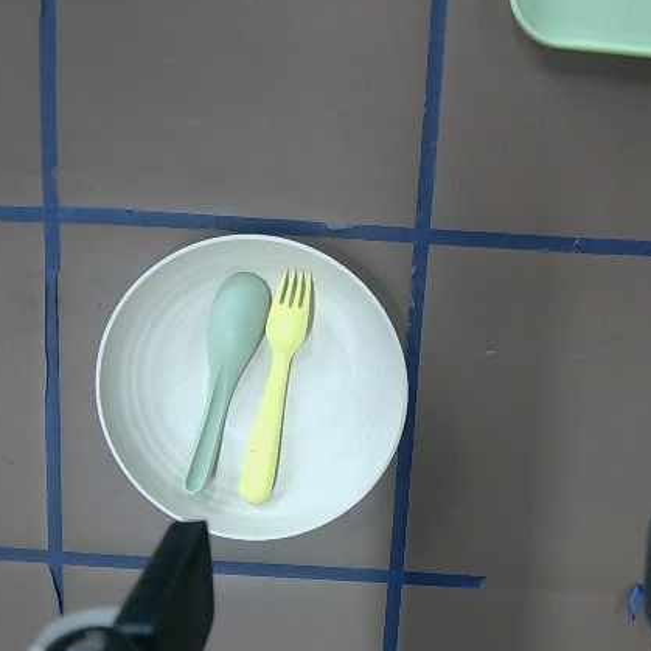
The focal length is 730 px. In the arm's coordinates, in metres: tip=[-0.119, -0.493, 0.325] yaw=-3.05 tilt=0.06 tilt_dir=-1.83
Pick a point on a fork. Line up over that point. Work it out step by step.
Fork: pixel (271, 404)
Spot straight below the gripper: (394, 349)
Error right in the picture ≈ -0.082 m
Error up in the picture ≈ -0.036 m
Picture right, in the arm's axes = (cos(yaw), sin(yaw)) = (cos(-3.05), sin(-3.05)) = (-0.996, -0.091)
Picture up, in the arm's axes = (-sin(yaw), cos(yaw)) = (0.091, -0.996)
Move = error right × picture right + error up × picture up = -0.082 × (-0.996, -0.091) + (-0.036) × (0.091, -0.996) = (0.078, 0.043) m
Target = tip + move = (-0.119, -0.493) + (0.078, 0.043) = (-0.041, -0.450) m
Length of the move = √(0.078² + 0.043²) = 0.089 m
Lined up before moving (within 0.02 m)? 0.089 ≥ 0.02, so no
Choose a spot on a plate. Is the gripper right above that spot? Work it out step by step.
Plate: pixel (348, 395)
Spot straight below the gripper: (394, 349)
Error right in the picture ≈ -0.031 m
Error up in the picture ≈ -0.032 m
Picture right, in the arm's axes = (cos(yaw), sin(yaw)) = (cos(-3.05), sin(-3.05)) = (-0.996, -0.091)
Picture up, in the arm's axes = (-sin(yaw), cos(yaw)) = (0.091, -0.996)
Move = error right × picture right + error up × picture up = -0.031 × (-0.996, -0.091) + (-0.032) × (0.091, -0.996) = (0.028, 0.035) m
Target = tip + move = (-0.119, -0.493) + (0.028, 0.035) = (-0.091, -0.458) m
Length of the move = √(0.028² + 0.035²) = 0.045 m
Lined up (within 0.02 m)? 0.045 ≥ 0.02, so no
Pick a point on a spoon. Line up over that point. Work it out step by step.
Spoon: pixel (227, 365)
Spot straight below the gripper: (394, 349)
Error right in the picture ≈ -0.107 m
Error up in the picture ≈ -0.008 m
Picture right, in the arm's axes = (cos(yaw), sin(yaw)) = (cos(-3.05), sin(-3.05)) = (-0.996, -0.091)
Picture up, in the arm's axes = (-sin(yaw), cos(yaw)) = (0.091, -0.996)
Move = error right × picture right + error up × picture up = -0.107 × (-0.996, -0.091) + (-0.008) × (0.091, -0.996) = (0.106, 0.018) m
Target = tip + move = (-0.119, -0.493) + (0.106, 0.018) = (-0.013, -0.475) m
Length of the move = √(0.106² + 0.018²) = 0.108 m
Lined up before moving (within 0.02 m)? 0.108 ≥ 0.02, so no
